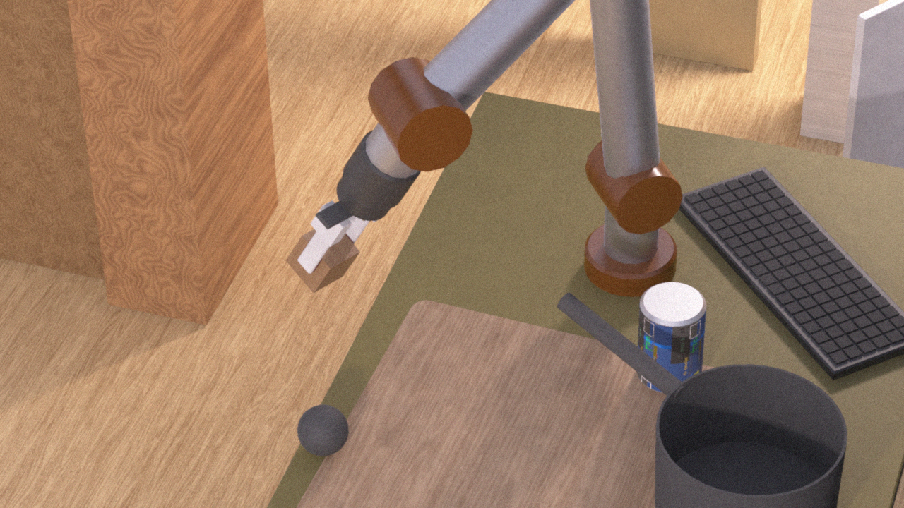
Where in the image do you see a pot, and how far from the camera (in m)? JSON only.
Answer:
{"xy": [734, 431], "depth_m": 2.832}

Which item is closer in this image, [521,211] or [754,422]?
[754,422]

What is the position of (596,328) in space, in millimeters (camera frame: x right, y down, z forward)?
(157, 81, 2795)

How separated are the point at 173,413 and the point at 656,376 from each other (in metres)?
1.331

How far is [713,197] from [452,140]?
57.6cm

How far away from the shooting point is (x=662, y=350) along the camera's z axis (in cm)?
286.1

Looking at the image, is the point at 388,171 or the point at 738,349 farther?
the point at 738,349

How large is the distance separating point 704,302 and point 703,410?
0.436 feet

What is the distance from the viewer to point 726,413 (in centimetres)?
281.3

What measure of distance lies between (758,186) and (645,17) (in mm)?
431

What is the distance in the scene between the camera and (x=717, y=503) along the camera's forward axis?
103.98 inches

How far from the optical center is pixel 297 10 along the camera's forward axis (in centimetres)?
472.9

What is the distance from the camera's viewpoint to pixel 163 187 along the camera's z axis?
12.805 ft

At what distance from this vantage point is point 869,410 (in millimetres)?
2883

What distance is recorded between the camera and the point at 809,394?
9.050 feet

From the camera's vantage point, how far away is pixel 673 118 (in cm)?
446.4

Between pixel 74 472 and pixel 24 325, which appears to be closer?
pixel 74 472

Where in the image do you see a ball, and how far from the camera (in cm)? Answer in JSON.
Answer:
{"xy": [323, 430], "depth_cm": 280.1}

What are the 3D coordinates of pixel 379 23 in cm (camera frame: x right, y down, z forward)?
(-13.2, -42.1, 469.3)
